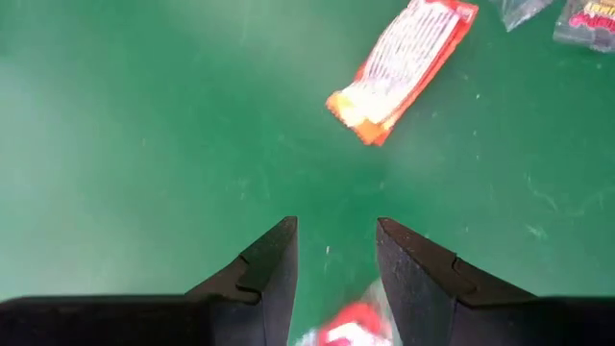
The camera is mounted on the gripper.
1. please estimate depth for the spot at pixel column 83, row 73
21.4cm.
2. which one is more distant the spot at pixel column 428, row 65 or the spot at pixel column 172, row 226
The spot at pixel column 172, row 226.
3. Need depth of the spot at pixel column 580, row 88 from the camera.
16.3cm.
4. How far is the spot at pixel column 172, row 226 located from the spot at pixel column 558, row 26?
25.5cm.
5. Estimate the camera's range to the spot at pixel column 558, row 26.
16.2cm.
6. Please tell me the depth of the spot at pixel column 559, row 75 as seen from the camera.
16.4cm.
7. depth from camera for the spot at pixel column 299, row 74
18.8cm.
